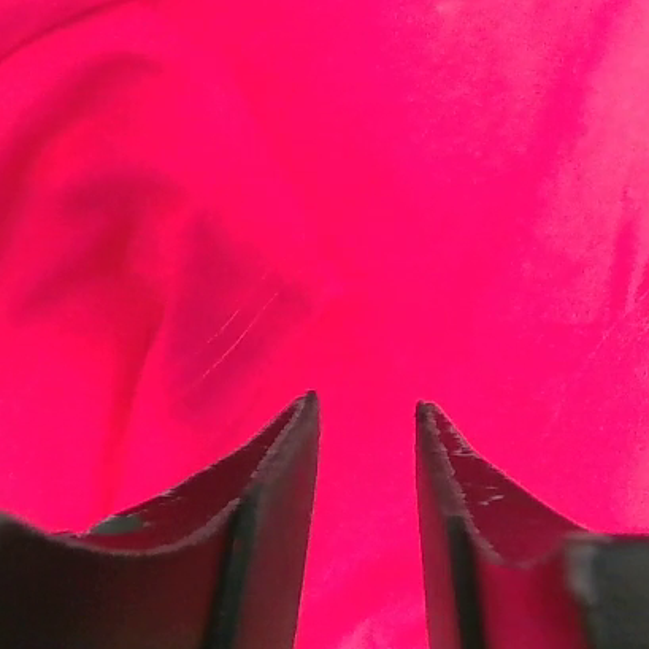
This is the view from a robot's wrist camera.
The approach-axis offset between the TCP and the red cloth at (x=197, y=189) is 6.0 centimeters.
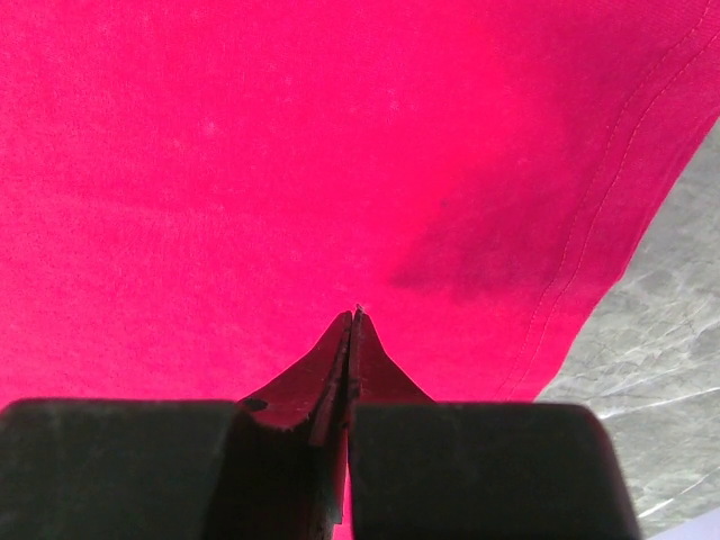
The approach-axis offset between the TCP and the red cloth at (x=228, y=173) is 3.3 centimeters.
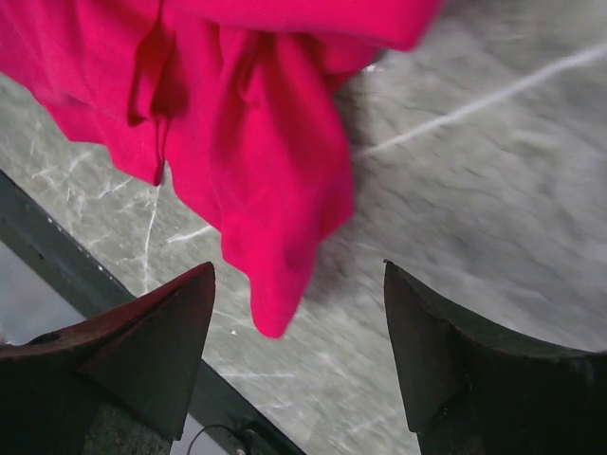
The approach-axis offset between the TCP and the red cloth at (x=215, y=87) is 4.2 centimeters.
